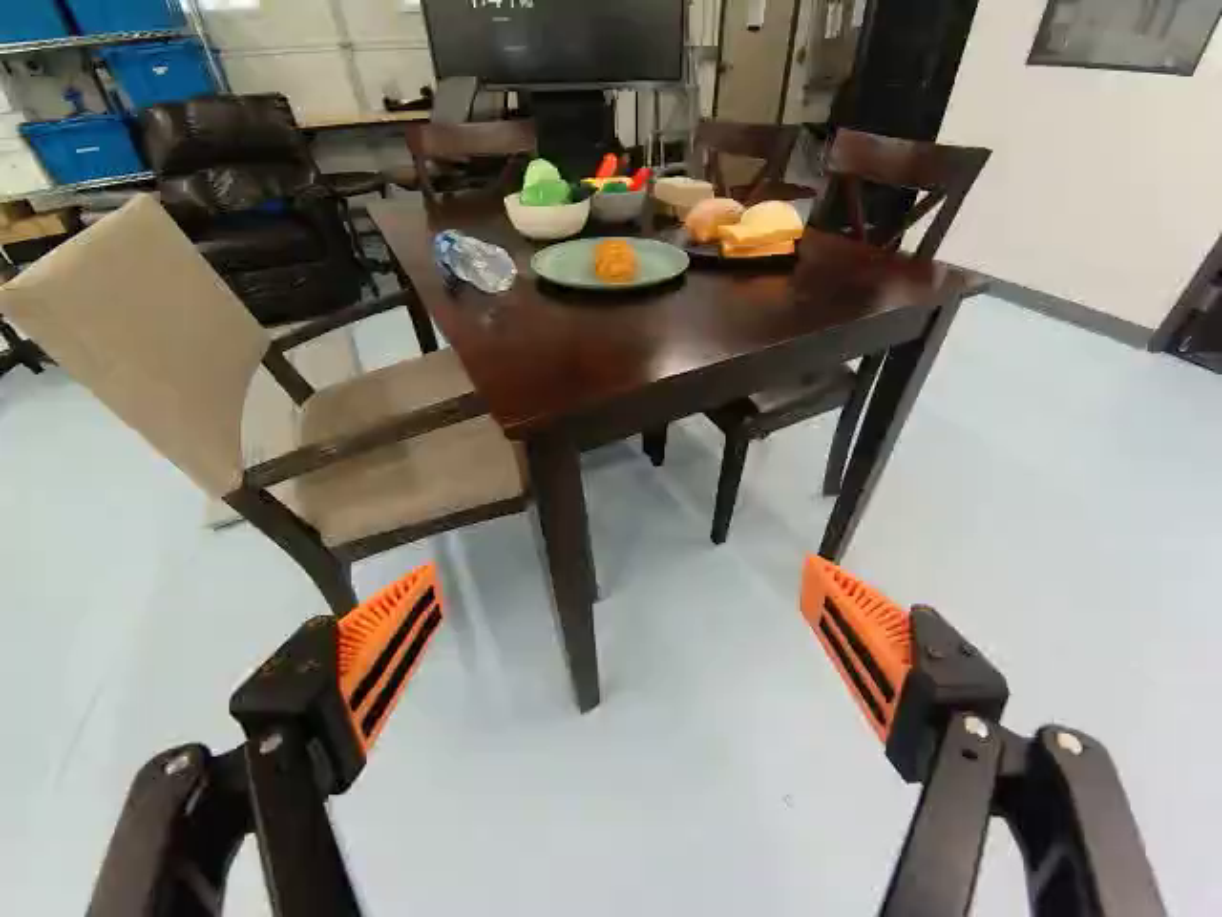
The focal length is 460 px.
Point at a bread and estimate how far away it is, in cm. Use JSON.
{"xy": [711, 214], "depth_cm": 83.5}
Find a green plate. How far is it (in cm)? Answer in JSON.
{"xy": [566, 262], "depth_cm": 75.0}
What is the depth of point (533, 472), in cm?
49.8
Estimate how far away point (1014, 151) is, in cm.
235.5
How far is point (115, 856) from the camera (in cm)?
8.1
